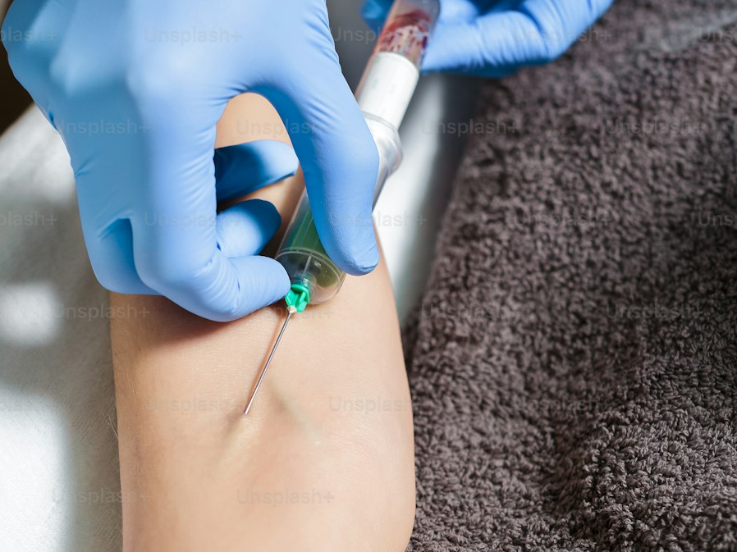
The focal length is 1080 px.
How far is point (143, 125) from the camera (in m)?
0.290
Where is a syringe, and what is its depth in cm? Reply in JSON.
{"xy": [384, 125], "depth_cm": 35.4}
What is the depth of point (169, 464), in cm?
31.1
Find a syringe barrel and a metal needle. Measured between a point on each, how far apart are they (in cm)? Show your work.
Syringe barrel: pixel (308, 240), depth ≈ 33.8 cm
Metal needle: pixel (268, 361), depth ≈ 32.4 cm
Offset across the image ≈ 4.0 cm
Depth offset = 33.8 - 32.4 = 1.4 cm
Total distance = √(offset across the image² + depth offset²) = √(4.0² + 1.4²) = 4.2 cm
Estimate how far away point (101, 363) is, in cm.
35.6
